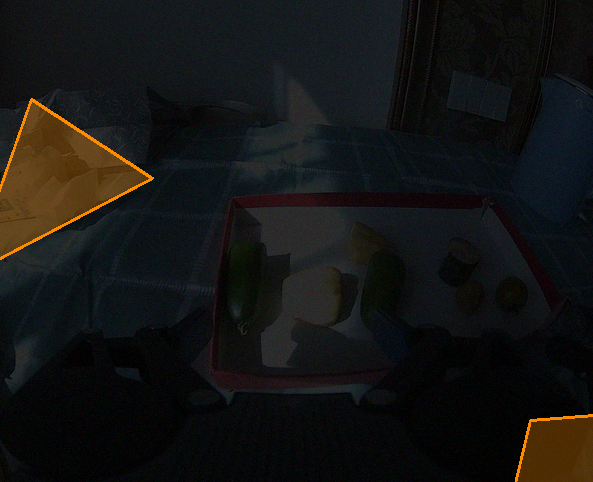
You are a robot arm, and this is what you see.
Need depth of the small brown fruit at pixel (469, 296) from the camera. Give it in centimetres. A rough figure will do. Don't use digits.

twenty-three centimetres

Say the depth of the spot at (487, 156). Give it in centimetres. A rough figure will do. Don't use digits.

fifty centimetres

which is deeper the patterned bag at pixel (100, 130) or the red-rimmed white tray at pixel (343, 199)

the patterned bag

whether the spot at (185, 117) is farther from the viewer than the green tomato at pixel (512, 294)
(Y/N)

Y

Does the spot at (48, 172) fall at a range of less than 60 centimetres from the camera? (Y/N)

Y

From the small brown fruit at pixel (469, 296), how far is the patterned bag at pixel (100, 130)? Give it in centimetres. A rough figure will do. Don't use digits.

fifty-two centimetres

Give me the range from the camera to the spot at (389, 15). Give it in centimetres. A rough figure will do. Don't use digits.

forty-eight centimetres

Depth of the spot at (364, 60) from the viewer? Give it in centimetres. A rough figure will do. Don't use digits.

fifty-seven centimetres

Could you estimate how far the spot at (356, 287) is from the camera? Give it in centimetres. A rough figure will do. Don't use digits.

twenty-six centimetres

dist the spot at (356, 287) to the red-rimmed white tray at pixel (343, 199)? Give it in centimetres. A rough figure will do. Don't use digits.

ten centimetres

